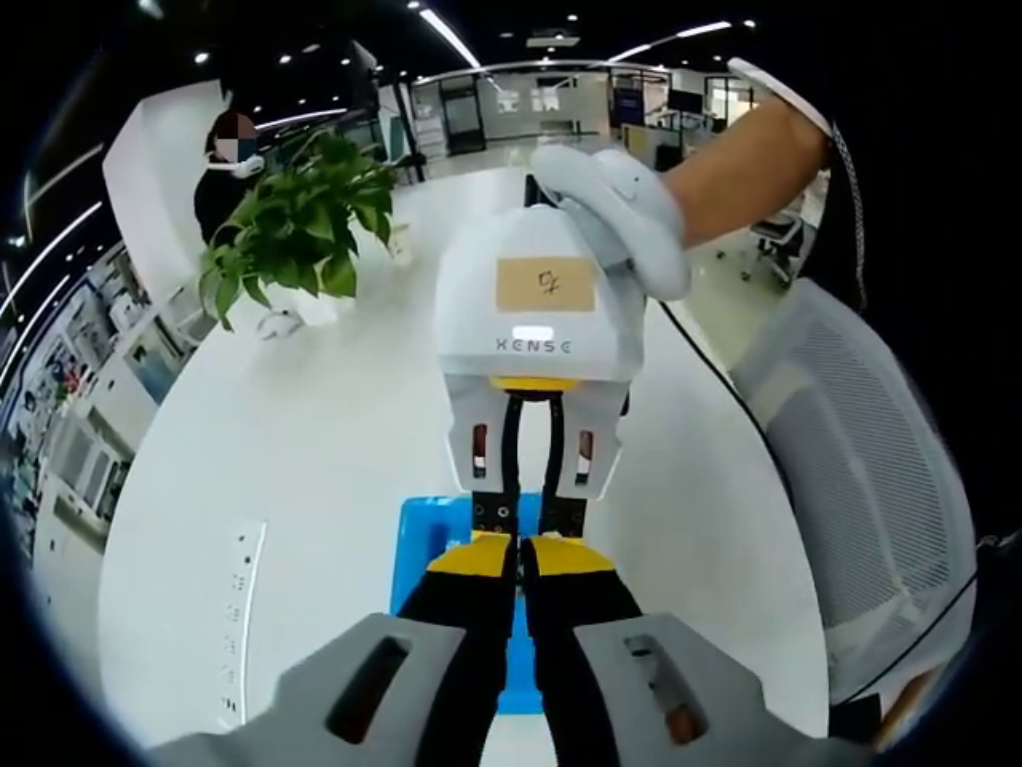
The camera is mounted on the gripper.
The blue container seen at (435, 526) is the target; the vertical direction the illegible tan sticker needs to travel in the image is down.
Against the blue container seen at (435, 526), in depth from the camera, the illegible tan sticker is closer.
